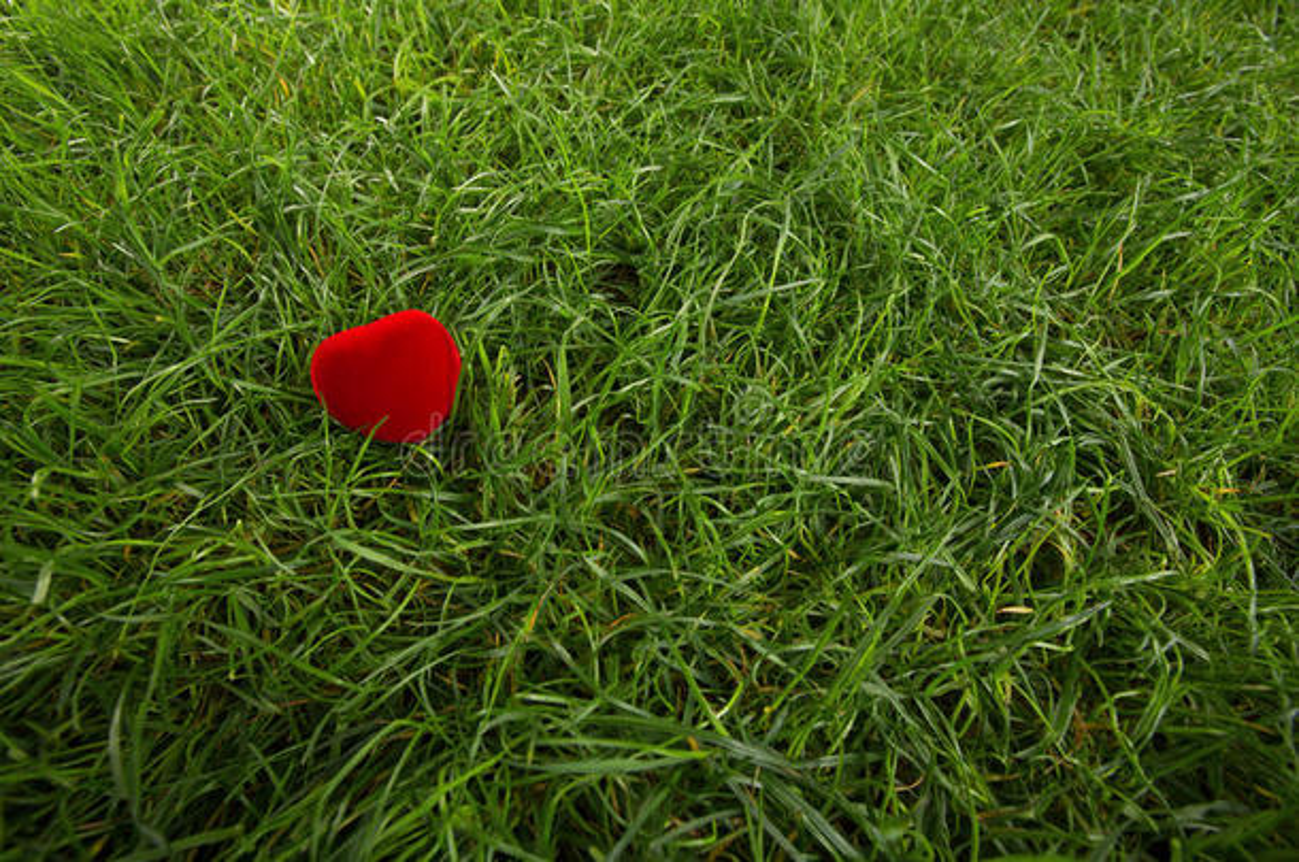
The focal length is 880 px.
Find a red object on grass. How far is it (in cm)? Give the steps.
Location: (388, 375)
Endpoints: (311, 384), (458, 369)
Apparent size = √((458 - 311)² + (384 - 369)²) = 148 px
Physical size ≈ 5.0 cm
Depth = focal length · physical size / apparent size = 880 · 5.0 / 148 = 29.7 cm
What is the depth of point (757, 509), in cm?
31.4
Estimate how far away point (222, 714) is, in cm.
28.0
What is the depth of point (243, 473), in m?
0.309
